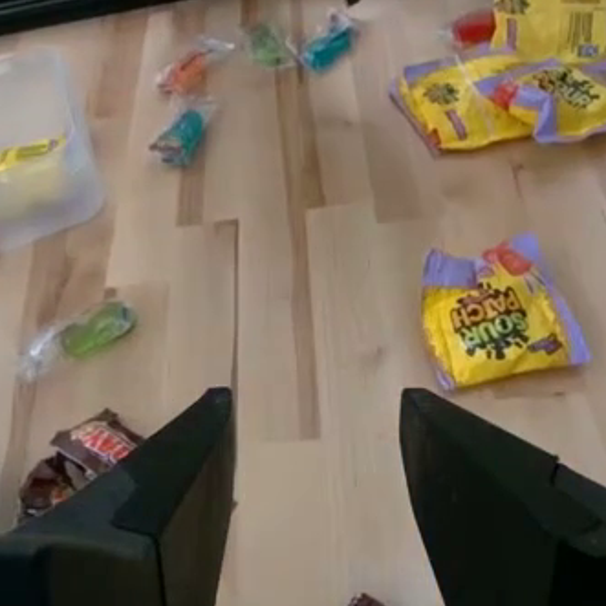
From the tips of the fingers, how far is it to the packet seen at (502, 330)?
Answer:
21.5 centimeters.
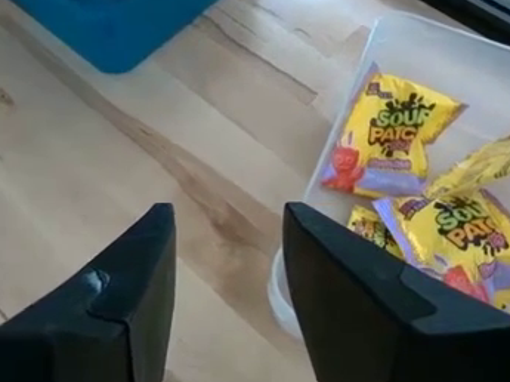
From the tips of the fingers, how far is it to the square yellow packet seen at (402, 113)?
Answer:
20.9 centimeters.
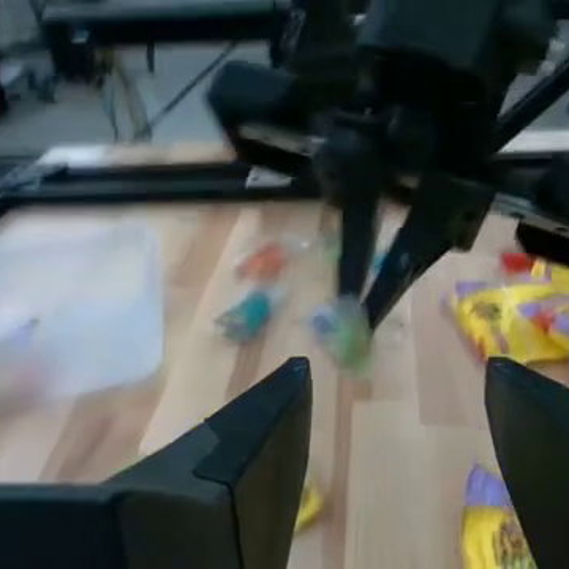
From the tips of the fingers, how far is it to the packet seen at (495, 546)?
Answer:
18.0 centimeters.
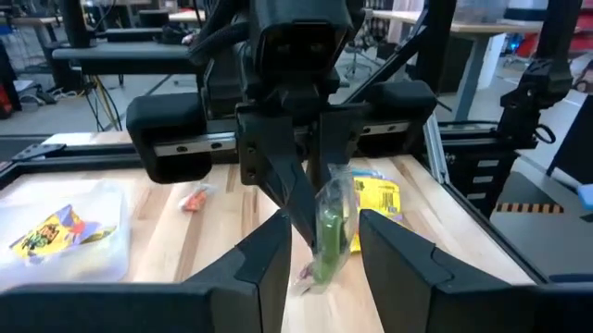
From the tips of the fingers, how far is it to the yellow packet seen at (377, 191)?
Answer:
37.0 centimeters.
